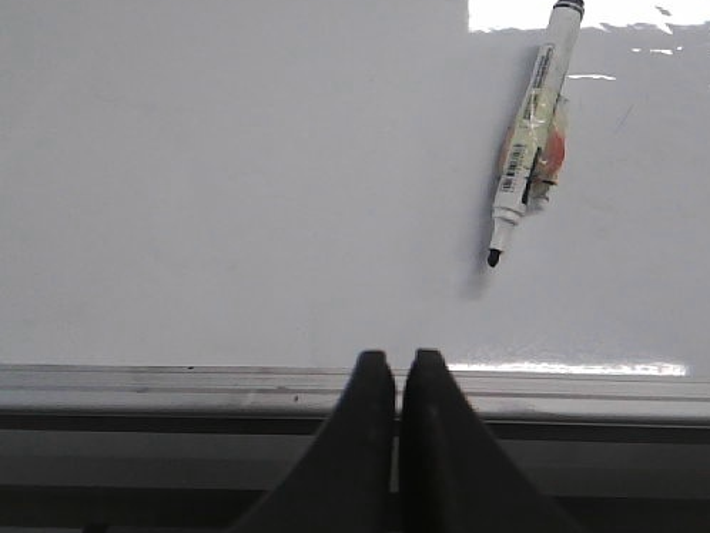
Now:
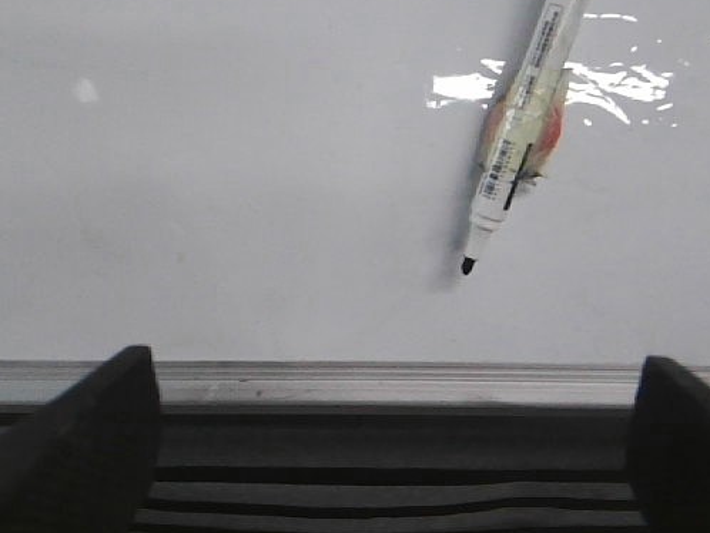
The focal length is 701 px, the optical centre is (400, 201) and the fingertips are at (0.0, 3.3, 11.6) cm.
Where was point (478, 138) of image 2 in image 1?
[495, 161]
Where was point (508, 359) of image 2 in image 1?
[538, 369]
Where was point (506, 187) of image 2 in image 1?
[522, 182]
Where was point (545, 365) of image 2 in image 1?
[575, 375]
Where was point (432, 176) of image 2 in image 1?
[457, 195]
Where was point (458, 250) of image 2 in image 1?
[484, 252]
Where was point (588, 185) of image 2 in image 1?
[595, 204]
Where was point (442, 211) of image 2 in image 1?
[468, 226]
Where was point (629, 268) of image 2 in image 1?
[642, 279]
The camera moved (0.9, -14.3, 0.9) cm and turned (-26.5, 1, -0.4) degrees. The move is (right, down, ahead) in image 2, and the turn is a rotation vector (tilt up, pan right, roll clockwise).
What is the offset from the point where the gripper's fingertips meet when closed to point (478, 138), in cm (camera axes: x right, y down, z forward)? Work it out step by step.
In image 1: (495, 161)
Lens distortion: small
Corrected for the turn = (495, 161) rotated by (26.5, -1, 0.4) degrees = (497, -199)
Shift in y = -199 - 138 = -337 px
Pixels from centre = -199 - 201 = -400 px
Depth = (focal length × move down - pixels from centre × move ahead) / shift = (701 × (-14.3) - (-400) × 0.9) / (-337) = (-10024.3 - (-360)) / (-337) = -9664.3 / (-337) = 28.7 cm
Right of the camera = (x - centre x) × depth / focal length = (478 - 400) × 28.7 / 701 = 3.2 cm
Down from the camera = (y - centre y) × depth / focal length = (138 - 201) × 28.7 / 701 = -2.6 cm
Offset = (right, down, depth) - fingertips = (3.2, -2.6, 28.7) - (0.0, 3.3, 11.6) = (3.2, -5.9, 17.1) cm
Is that point where the fingertips would close? no
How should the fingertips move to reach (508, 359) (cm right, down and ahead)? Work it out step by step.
In image 1: (538, 369)
Lens distortion: small
Corrected for the turn = (538, 369) rotated by (26.5, -1, 0.4) degrees = (525, 40)
Shift in y = 40 - 359 = -319 px
Pixels from centre = 40 - 201 = -161 px
Depth = (focal length × move down - pixels from centre × move ahead) / shift = (701 × (-14.3) - (-161) × 0.9) / (-319) = (-10024.3 - (-144.9)) / (-319) = -9879.4 / (-319) = 31.0 cm
Right of the camera = (x - centre x) × depth / focal length = (508 - 400) × 31.0 / 701 = 4.8 cm
Down from the camera = (y - centre y) × depth / focal length = (359 - 201) × 31.0 / 701 = 7.0 cm
Offset = (right, down, depth) - fingertips = (4.8, 7.0, 31.0) - (0.0, 3.3, 11.6) = (4.8, 3.7, 19.4) cm
Is that point where the fingertips would close? no
